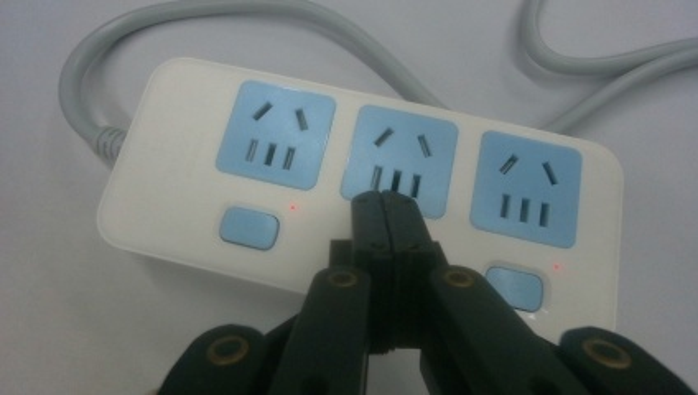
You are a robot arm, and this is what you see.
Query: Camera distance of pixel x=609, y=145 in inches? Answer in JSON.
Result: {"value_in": 6}
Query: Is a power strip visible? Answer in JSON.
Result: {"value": true}
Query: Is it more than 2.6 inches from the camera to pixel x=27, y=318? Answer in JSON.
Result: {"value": true}
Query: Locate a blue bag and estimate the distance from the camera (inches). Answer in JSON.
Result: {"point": null, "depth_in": null}
